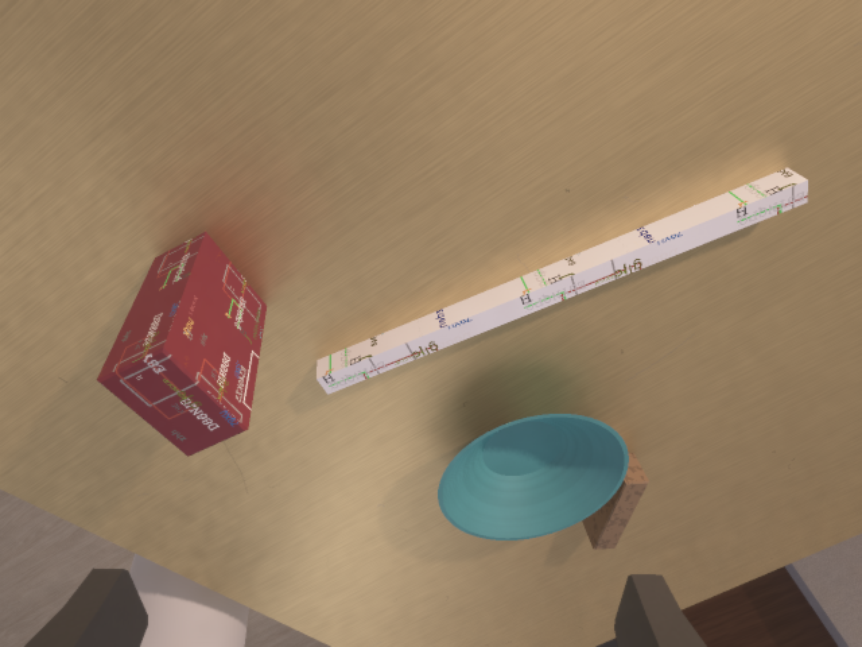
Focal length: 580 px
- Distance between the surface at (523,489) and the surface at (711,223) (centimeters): 17.6
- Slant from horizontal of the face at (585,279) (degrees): 1
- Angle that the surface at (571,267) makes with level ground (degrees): 89
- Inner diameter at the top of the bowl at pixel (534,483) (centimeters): 9.6
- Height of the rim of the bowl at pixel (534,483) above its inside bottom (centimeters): 2.3
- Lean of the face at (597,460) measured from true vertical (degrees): 49
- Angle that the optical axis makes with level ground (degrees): 52
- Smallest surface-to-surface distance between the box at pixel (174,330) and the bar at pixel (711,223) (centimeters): 3.6
